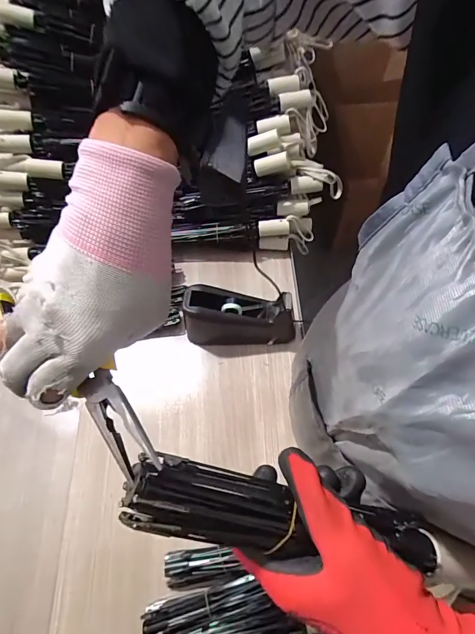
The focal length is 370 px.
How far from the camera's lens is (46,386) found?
200 mm

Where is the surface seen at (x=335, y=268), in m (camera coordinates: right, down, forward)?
(0.338, -0.167, 1.267)

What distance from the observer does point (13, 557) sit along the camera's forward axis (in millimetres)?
559

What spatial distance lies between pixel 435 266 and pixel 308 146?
641 mm

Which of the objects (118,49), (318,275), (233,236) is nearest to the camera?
(118,49)

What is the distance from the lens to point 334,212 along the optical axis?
3.791ft

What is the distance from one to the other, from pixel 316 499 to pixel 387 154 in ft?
6.070

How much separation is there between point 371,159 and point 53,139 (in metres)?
1.507

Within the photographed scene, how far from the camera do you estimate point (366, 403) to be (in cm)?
24.9

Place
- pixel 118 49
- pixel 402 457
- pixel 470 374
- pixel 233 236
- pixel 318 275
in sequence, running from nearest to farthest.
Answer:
pixel 470 374, pixel 118 49, pixel 402 457, pixel 233 236, pixel 318 275

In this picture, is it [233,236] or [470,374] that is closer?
[470,374]

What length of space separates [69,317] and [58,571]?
550 mm

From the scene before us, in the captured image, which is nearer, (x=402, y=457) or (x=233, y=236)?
(x=402, y=457)

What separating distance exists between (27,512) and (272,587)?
54.1cm

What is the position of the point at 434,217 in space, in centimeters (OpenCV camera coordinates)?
(10.0, -5.0, 18.7)

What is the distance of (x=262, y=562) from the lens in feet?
0.712

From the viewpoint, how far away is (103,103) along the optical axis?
20.6 cm

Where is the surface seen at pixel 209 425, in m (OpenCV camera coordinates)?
(-0.048, 0.186, 0.632)

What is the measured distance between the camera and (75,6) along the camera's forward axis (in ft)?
2.524

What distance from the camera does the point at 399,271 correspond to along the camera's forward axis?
8.31 inches

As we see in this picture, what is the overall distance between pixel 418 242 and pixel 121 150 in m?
0.166

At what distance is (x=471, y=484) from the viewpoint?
184 millimetres

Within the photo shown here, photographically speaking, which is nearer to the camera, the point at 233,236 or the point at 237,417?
the point at 237,417
